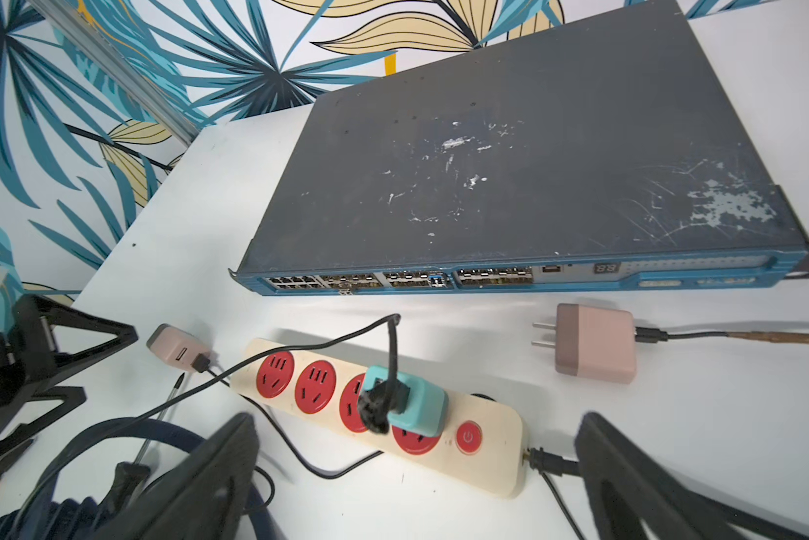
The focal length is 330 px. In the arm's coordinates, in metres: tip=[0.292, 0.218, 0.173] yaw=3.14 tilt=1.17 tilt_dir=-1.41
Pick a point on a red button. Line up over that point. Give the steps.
Red button: pixel (469, 432)
Spot straight below the gripper: (495, 478)
Error right in the picture ~ -0.012 m
Error up in the picture ~ 0.022 m
Picture right, in the arm's axes = (cos(yaw), sin(yaw)) = (cos(3.14), sin(3.14)) = (-1.000, 0.002)
Picture up, in the arm's axes = (-sin(yaw), cos(yaw)) = (-0.002, -1.000)
Move = error right * picture right + error up * picture up = -0.012 * (-1.000, 0.002) + 0.022 * (-0.002, -1.000) = (0.012, -0.022) m
Target = tip + move = (0.292, 0.218) + (0.012, -0.022) = (0.304, 0.196) m
Distance to move = sqrt(0.012**2 + (-0.022)**2) = 0.025 m
Lined up before the move (within 0.02 m)? 0.025 >= 0.02, so no
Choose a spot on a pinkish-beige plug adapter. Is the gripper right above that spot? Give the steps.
Pinkish-beige plug adapter: pixel (594, 348)
Spot straight below the gripper: (495, 478)
Error right in the picture ~ 0.072 m
Error up in the picture ~ 0.062 m
Picture right, in the arm's axes = (cos(yaw), sin(yaw)) = (cos(3.14), sin(3.14)) = (-1.000, 0.002)
Picture up, in the arm's axes = (-sin(yaw), cos(yaw)) = (-0.002, -1.000)
Move = error right * picture right + error up * picture up = 0.072 * (-1.000, 0.002) + 0.062 * (-0.002, -1.000) = (-0.072, -0.062) m
Target = tip + move = (0.292, 0.218) + (-0.072, -0.062) = (0.220, 0.156) m
Distance to move = sqrt((-0.072)**2 + (-0.062)**2) = 0.095 m
Lined up (within 0.02 m)? 0.095 >= 0.02, so no
